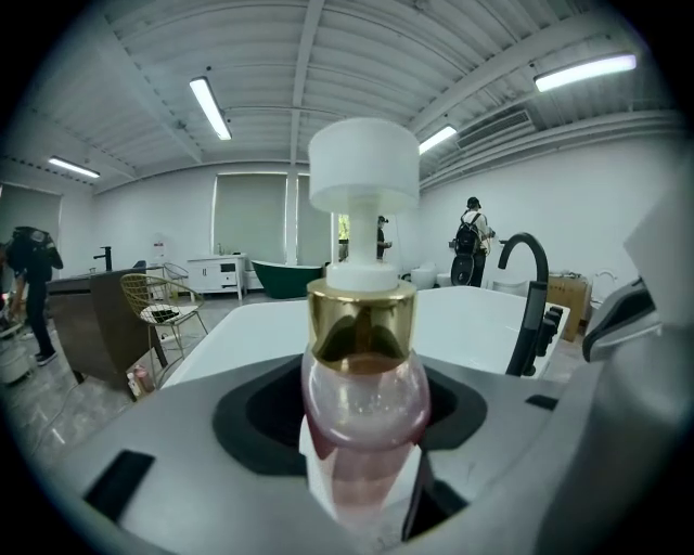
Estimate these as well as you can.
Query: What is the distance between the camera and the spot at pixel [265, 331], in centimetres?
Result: 63 cm
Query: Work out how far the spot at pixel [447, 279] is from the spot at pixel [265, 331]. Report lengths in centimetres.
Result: 299 cm
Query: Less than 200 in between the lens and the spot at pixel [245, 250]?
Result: Yes
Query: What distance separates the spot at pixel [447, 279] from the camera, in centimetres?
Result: 272 cm
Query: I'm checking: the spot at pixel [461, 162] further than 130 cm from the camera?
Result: Yes
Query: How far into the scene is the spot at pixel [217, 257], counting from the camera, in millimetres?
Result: 2312 mm
